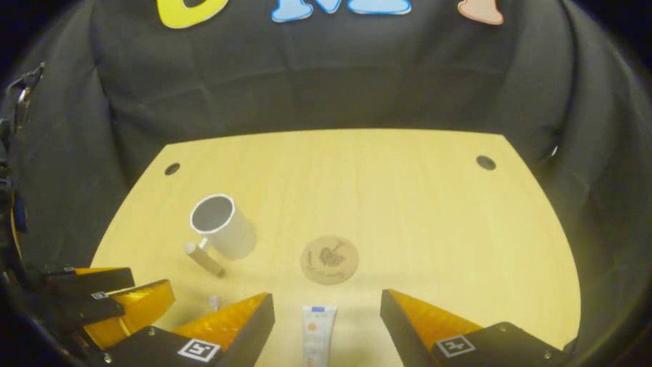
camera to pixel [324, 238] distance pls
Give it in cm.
38.6 centimetres.
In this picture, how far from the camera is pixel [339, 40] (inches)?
19.4 inches.
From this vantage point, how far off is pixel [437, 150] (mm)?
547 millimetres.
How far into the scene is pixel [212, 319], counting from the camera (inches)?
3.7 inches.
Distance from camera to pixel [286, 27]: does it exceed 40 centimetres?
Yes.
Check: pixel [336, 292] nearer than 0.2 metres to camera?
No.
